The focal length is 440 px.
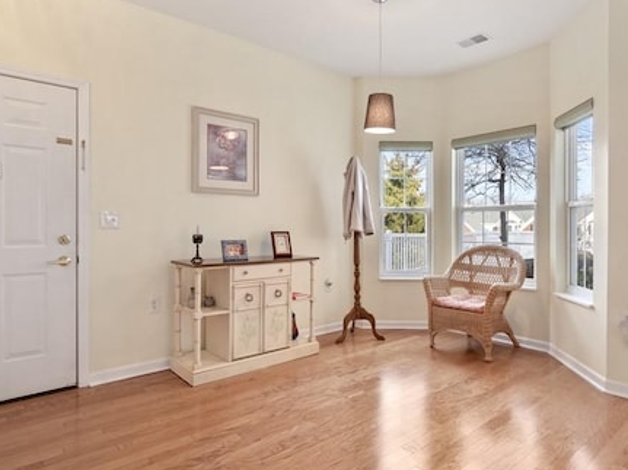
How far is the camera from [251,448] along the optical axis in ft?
7.34

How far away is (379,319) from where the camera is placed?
186 inches

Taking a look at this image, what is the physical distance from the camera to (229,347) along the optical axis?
3.37 meters

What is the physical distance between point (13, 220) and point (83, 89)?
98 centimetres

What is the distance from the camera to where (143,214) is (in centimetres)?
341

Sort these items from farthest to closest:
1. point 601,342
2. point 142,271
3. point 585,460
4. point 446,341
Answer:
point 446,341 → point 142,271 → point 601,342 → point 585,460

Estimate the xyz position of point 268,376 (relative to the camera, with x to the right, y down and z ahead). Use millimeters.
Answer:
(-323, 1054, 3307)

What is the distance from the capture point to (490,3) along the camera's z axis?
3.07 m

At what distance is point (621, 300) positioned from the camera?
2728 millimetres

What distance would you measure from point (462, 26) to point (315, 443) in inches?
129

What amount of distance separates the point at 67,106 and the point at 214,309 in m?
1.74

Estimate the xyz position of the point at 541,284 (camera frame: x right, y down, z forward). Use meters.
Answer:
(2.10, 0.46, 3.83)

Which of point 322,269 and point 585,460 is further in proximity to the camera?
point 322,269

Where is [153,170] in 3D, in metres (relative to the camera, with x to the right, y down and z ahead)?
(-1.21, -0.49, 3.45)

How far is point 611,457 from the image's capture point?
78.3 inches

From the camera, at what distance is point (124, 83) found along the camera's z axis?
3.31 m

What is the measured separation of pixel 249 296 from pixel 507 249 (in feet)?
7.71

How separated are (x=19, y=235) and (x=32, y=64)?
1.10 metres

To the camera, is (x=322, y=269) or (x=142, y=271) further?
(x=322, y=269)

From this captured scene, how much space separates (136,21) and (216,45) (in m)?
0.63

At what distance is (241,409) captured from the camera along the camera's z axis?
2719 millimetres

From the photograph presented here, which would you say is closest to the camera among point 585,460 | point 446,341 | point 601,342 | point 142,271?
point 585,460

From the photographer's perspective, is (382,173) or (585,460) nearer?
(585,460)
